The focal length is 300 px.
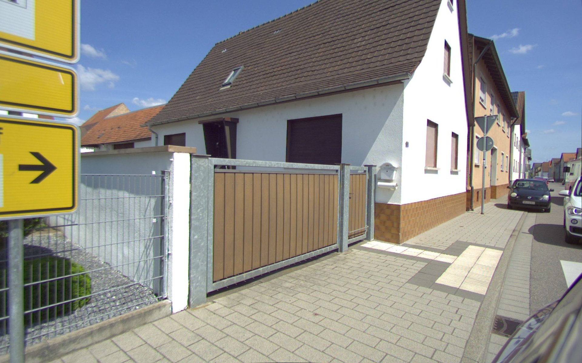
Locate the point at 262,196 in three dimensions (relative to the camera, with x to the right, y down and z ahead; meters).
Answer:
(-0.33, 0.24, 4.10)

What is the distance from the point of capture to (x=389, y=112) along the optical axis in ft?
21.6

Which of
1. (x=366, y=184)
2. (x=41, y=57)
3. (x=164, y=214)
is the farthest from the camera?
(x=366, y=184)

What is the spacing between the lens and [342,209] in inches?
225

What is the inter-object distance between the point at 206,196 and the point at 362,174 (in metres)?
3.96

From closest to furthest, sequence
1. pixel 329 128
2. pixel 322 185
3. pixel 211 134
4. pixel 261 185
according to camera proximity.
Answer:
pixel 261 185
pixel 322 185
pixel 329 128
pixel 211 134

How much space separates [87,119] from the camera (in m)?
50.4

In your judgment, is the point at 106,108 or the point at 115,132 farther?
the point at 106,108

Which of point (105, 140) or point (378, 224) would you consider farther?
point (105, 140)

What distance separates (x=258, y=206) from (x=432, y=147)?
244 inches

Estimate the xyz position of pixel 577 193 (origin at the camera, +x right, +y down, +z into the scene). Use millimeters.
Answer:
(7174, 365, 7424)

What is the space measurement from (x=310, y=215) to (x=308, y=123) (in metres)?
3.82

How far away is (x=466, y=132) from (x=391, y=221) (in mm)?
7179

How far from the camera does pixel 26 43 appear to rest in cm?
194

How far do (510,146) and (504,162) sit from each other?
17.3ft

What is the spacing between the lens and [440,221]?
880 centimetres

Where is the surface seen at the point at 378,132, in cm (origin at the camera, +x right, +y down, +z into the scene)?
(206, -100, 677)

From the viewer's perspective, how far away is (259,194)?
4.07m

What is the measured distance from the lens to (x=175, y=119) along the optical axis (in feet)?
38.6

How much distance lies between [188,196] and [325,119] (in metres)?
5.35

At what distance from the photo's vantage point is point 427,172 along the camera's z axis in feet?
25.4

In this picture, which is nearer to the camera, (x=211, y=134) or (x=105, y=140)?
(x=211, y=134)

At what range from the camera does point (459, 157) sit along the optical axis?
421 inches
